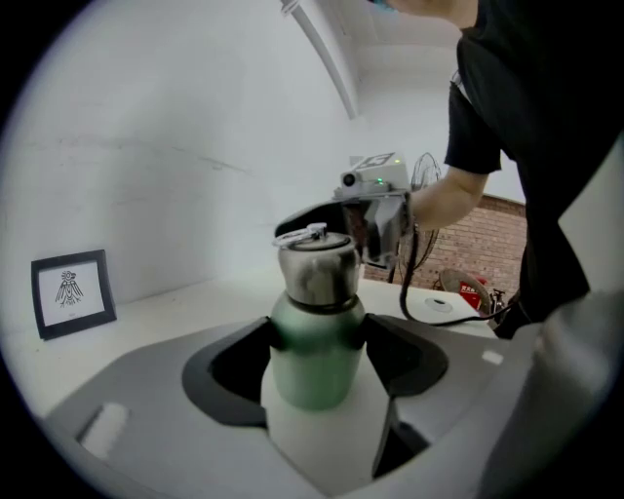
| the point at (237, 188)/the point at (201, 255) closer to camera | the point at (201, 255) |
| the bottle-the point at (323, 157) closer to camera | the bottle |
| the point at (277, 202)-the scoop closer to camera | scoop not found |
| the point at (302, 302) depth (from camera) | 10 cm |
